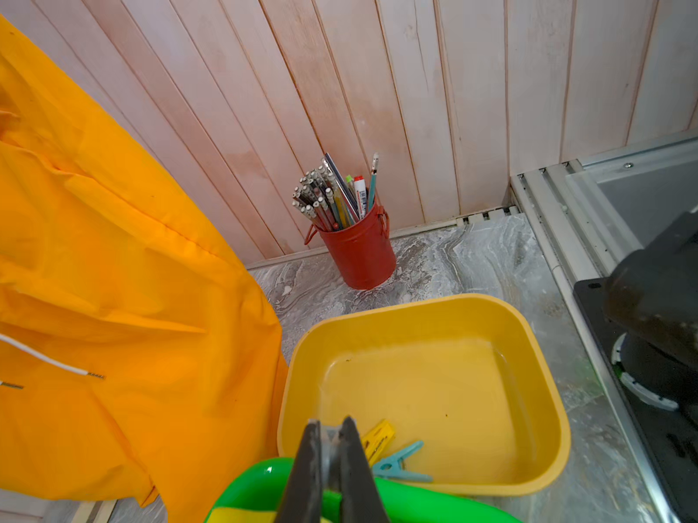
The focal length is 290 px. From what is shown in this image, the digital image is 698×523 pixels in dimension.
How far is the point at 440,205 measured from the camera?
54.8cm

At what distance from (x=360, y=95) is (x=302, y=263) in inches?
11.14

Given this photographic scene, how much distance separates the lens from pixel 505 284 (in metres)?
0.384

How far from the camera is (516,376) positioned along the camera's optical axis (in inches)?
11.59

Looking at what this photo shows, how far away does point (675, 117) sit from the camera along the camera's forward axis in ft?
1.411

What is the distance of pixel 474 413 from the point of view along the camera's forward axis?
11.70 inches

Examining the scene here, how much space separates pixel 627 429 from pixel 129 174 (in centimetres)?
45.7

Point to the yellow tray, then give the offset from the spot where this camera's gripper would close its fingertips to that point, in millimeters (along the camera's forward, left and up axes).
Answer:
(417, 307), offset (237, -81, 4)

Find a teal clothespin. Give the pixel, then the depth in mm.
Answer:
(398, 464), 281 mm

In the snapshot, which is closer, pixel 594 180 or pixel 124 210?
pixel 124 210

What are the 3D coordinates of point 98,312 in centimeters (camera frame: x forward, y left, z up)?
(27.6, 25.1, -4.8)

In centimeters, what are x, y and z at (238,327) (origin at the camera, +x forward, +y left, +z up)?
(31.7, 12.3, -6.9)

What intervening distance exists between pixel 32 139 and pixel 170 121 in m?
0.309

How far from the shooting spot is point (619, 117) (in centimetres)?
43.6

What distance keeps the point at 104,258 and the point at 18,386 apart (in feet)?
0.664

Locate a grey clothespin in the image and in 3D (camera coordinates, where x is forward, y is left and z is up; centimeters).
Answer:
(330,441), at (8.5, 0.6, -5.0)

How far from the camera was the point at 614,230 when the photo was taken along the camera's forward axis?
37.5cm

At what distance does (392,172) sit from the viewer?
516mm

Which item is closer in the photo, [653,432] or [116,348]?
[653,432]

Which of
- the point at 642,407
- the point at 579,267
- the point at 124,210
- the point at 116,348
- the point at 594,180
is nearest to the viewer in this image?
the point at 124,210
